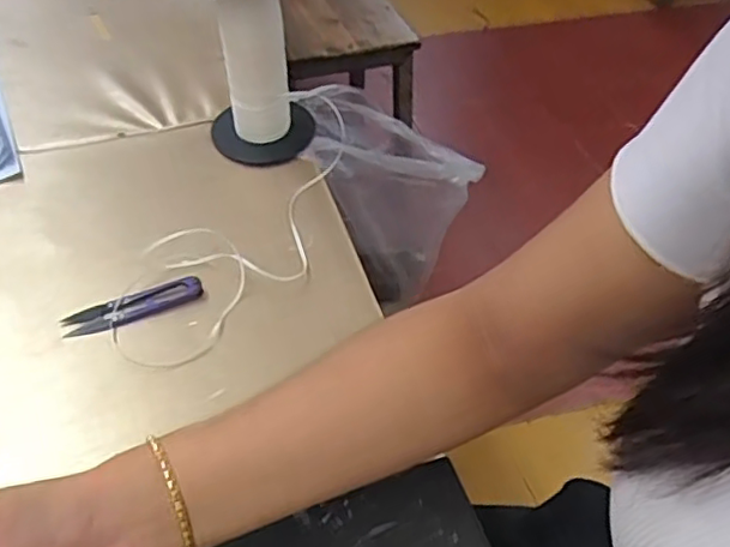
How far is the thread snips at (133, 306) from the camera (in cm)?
52.4
